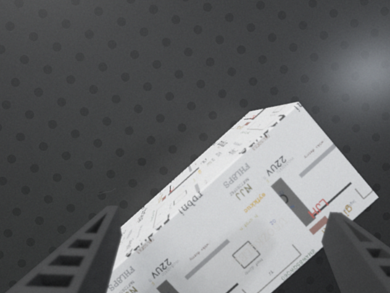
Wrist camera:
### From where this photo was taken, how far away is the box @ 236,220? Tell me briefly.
It's 12.9 cm away.

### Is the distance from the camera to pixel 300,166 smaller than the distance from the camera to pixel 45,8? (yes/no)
Yes.

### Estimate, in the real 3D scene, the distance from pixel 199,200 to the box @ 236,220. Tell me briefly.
Approximately 1.8 cm.

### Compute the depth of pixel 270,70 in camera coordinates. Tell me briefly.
Depth: 21.0 cm.

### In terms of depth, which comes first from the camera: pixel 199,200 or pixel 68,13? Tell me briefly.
Looks like pixel 199,200.

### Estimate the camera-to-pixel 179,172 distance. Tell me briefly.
Maybe 21.0 cm.

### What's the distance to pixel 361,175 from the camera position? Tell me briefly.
21.9 cm or so.

